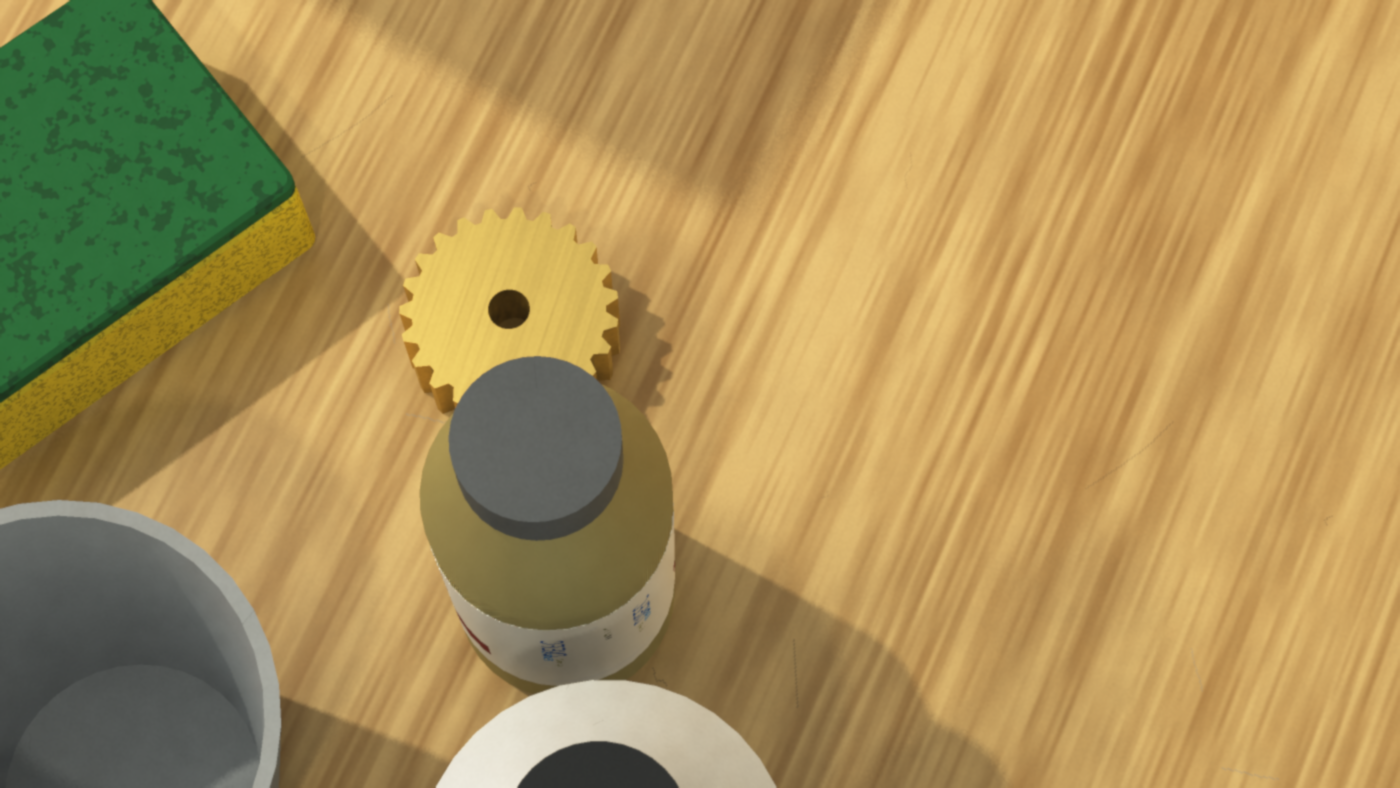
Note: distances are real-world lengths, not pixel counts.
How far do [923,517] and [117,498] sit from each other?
17.8 cm

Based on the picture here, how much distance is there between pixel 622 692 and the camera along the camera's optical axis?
17.24 inches

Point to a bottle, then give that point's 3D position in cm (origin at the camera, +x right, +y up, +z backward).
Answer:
(552, 525), at (-2.5, -2.3, -43.0)

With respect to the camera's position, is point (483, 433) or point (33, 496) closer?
point (483, 433)

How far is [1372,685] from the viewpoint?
1.764 feet

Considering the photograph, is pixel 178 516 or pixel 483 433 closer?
pixel 483 433

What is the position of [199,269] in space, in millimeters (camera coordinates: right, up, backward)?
(-107, 27, -534)

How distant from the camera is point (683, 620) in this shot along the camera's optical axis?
1.776 ft

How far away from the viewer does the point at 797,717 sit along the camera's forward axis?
1.755ft

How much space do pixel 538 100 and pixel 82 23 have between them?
10.4 centimetres

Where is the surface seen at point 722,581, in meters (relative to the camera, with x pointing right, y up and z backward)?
(0.005, -0.041, -0.544)

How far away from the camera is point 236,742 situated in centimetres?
52.9

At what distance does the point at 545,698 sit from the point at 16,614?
0.405 ft

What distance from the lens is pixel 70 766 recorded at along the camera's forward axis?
1.729 ft

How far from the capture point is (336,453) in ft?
1.81

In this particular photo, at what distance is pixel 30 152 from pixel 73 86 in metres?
0.02

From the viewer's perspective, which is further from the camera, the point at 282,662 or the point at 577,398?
the point at 282,662

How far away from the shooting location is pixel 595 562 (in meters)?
0.45
